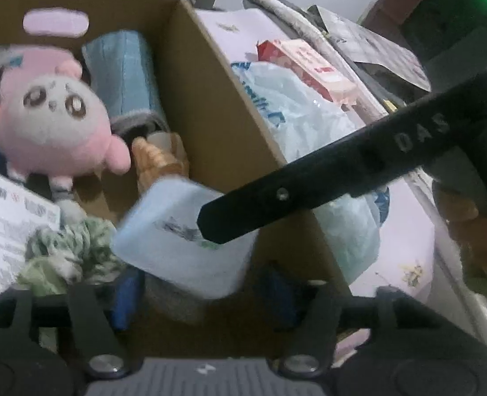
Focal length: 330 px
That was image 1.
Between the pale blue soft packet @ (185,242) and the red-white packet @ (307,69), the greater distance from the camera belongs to the red-white packet.
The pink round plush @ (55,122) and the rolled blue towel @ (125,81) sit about 112 millimeters from each other.
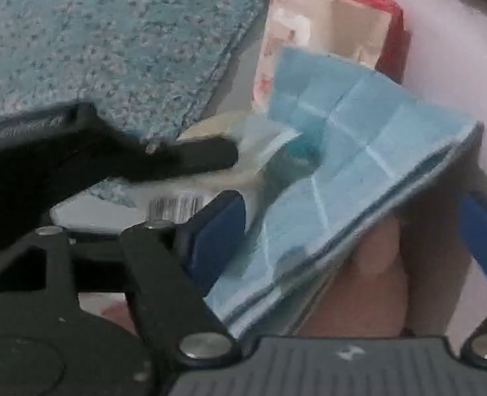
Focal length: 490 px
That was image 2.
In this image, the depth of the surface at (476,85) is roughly 196 millimeters.
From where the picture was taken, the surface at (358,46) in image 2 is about 258 millimeters away.
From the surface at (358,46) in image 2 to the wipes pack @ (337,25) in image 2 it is 17 millimeters.
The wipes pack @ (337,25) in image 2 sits 258 millimeters from the camera.
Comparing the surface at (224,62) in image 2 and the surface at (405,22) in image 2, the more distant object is the surface at (224,62) in image 2.
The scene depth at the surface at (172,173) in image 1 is 266 millimeters.
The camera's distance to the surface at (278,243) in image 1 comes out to 205 millimeters.
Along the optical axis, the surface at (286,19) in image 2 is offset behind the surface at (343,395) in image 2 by 272 millimeters.
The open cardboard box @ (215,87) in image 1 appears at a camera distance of 269 millimeters.
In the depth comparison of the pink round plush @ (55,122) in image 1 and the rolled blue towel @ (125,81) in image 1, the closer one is the pink round plush.
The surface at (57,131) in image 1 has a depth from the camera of 207 millimeters.
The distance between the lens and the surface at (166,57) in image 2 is 1847 millimeters.
